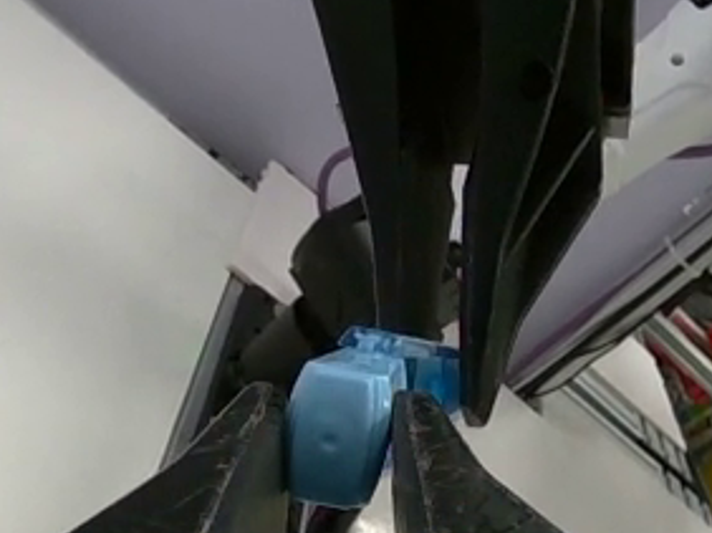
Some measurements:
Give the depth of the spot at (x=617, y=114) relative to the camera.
Approximately 25.9 centimeters
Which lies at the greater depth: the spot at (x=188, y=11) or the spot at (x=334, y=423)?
The spot at (x=188, y=11)
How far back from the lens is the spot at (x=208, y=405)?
Approximately 53.8 centimeters
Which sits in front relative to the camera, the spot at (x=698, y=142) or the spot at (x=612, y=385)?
The spot at (x=698, y=142)
